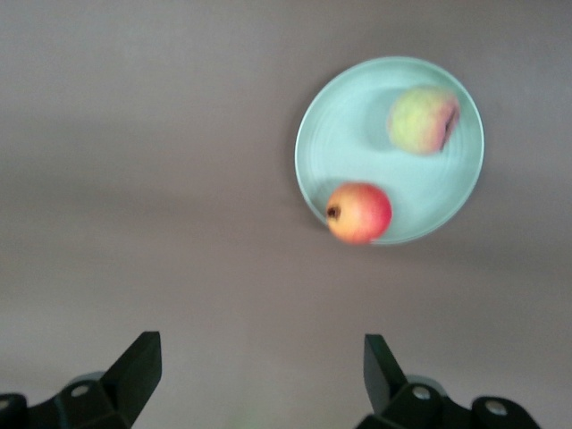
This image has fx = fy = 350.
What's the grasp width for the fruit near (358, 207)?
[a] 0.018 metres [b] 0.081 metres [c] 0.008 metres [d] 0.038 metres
b
